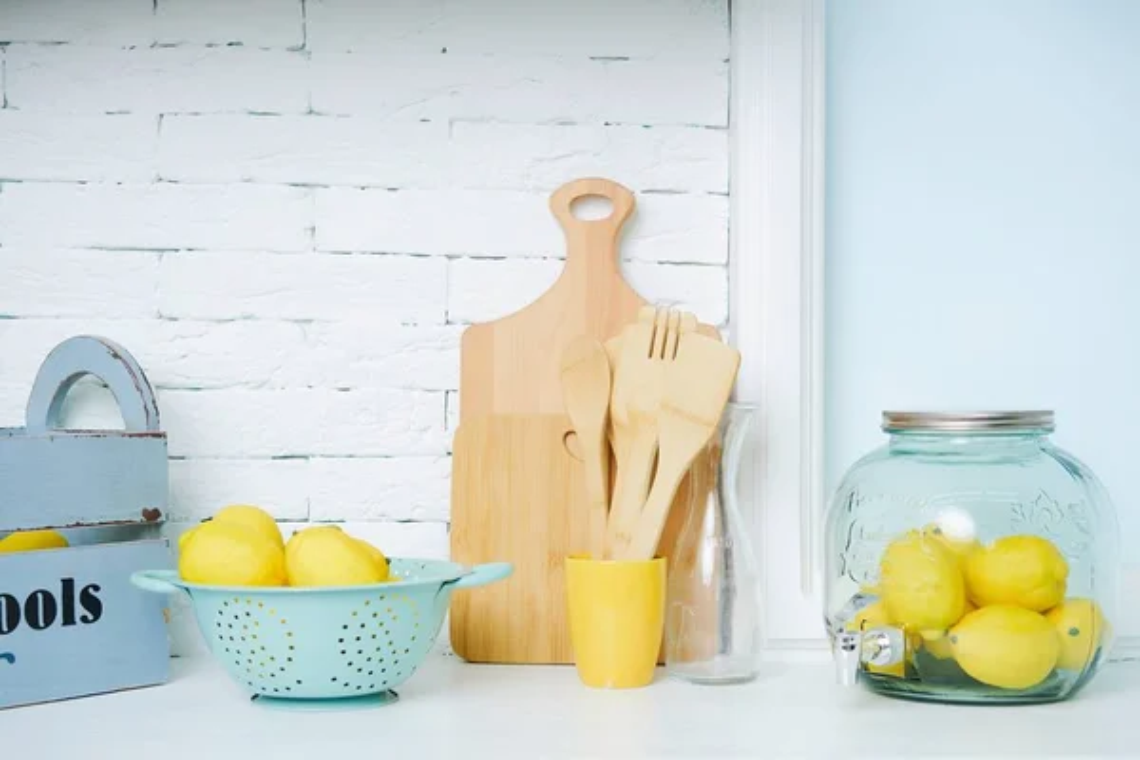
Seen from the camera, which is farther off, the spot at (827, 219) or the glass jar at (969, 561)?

spot at (827, 219)

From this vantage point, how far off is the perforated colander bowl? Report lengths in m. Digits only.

1.64

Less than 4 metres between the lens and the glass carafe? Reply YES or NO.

YES

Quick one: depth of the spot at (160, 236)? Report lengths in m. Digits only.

1.95

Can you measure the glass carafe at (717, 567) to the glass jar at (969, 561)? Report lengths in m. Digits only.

0.23

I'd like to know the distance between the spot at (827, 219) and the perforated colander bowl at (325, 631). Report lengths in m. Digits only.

0.66

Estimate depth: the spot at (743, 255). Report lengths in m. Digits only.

1.94

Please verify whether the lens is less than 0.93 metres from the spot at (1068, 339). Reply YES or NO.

NO

